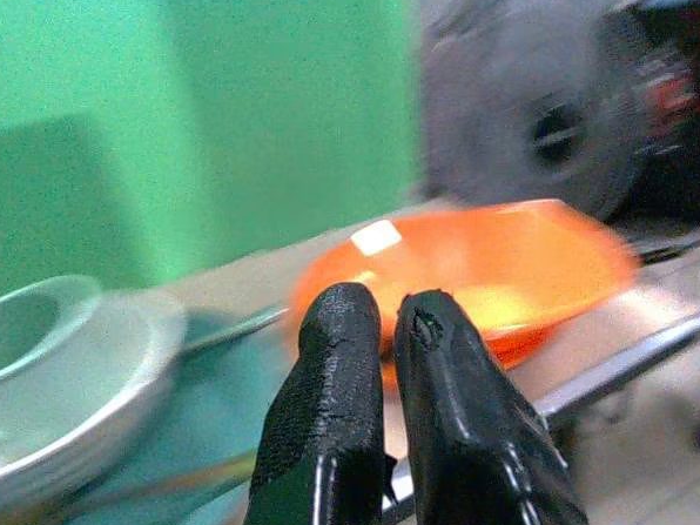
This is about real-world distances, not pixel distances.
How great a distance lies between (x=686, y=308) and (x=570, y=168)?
1.710 ft

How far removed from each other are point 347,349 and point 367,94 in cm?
48.5

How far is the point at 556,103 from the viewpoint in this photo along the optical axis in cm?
77.9

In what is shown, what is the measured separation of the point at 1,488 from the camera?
0.208 meters

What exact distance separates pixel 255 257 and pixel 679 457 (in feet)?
2.811

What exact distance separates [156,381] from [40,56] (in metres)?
0.301

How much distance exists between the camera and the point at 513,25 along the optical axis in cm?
73.5

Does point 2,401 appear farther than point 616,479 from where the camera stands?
No

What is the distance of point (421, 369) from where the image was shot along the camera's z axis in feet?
0.228

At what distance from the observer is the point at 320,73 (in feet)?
1.597

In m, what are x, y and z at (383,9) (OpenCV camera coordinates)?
(0.034, -0.259, 0.493)

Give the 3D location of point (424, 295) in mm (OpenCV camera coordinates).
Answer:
(13, 6, 86)

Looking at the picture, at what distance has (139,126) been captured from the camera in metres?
0.431

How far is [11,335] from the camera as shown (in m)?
0.272

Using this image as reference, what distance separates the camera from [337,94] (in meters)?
0.502

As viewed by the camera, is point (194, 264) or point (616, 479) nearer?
point (194, 264)

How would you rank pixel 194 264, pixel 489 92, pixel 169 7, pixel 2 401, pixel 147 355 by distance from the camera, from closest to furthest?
pixel 2 401 < pixel 147 355 < pixel 169 7 < pixel 194 264 < pixel 489 92

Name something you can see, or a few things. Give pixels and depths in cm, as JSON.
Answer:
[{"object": "orange bowl", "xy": [488, 268], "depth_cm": 38.4}]
